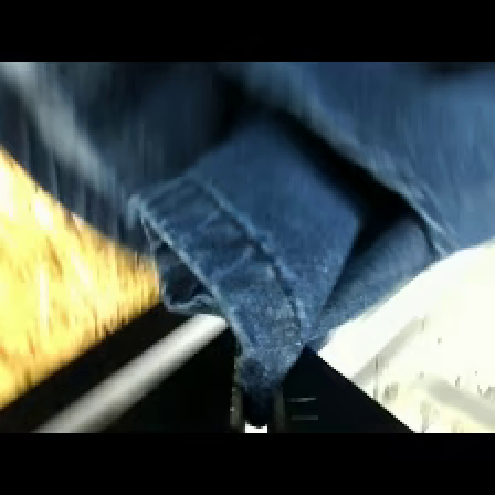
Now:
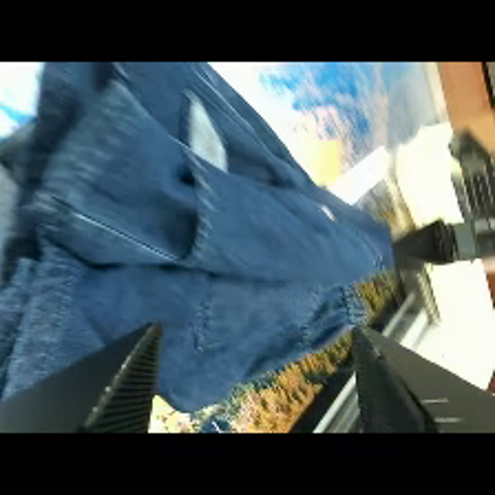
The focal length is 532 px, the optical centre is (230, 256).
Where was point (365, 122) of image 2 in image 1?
out of view
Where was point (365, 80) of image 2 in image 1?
out of view
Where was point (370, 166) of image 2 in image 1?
out of view
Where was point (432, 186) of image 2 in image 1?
out of view
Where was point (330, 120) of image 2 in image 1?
out of view
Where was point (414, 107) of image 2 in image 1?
out of view
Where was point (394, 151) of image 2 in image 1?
out of view
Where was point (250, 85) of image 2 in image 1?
out of view
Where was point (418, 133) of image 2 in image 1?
out of view
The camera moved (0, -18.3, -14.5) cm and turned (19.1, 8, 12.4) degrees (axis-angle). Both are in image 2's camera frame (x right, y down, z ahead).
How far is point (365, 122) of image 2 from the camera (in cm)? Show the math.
Match in image 1: out of view, so can't triangulate
Depth by eye ≈ 88.0 cm
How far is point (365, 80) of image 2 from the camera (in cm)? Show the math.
Match in image 1: out of view, so can't triangulate
Depth by eye ≈ 90.8 cm
